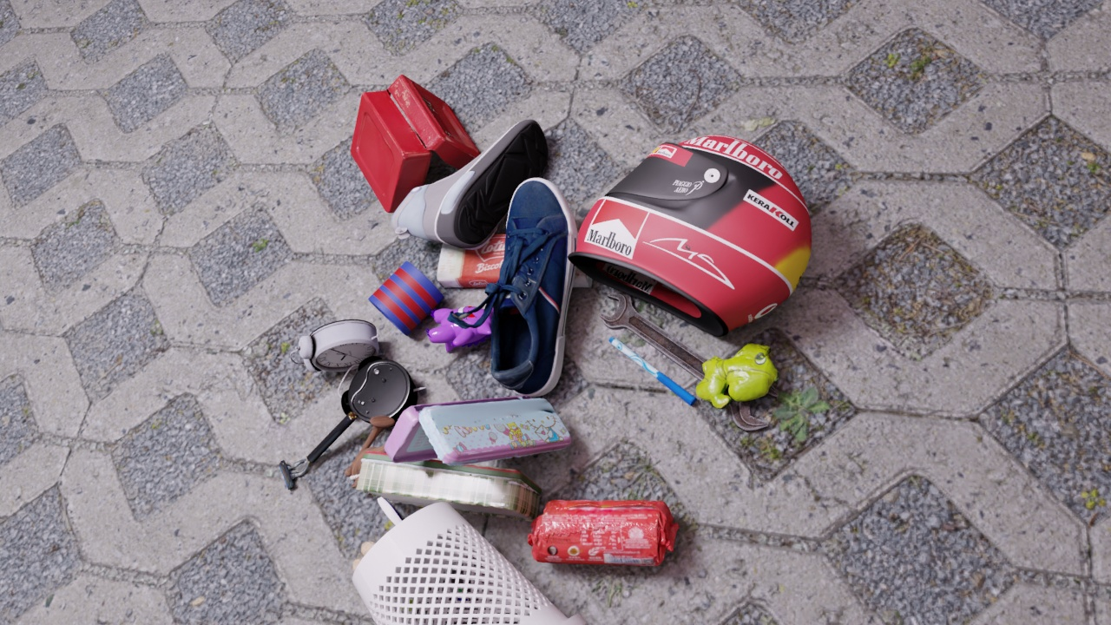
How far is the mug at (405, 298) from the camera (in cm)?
113.4
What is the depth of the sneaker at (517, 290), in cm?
102.3
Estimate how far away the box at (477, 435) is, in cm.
92.5
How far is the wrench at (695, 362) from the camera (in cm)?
102.3
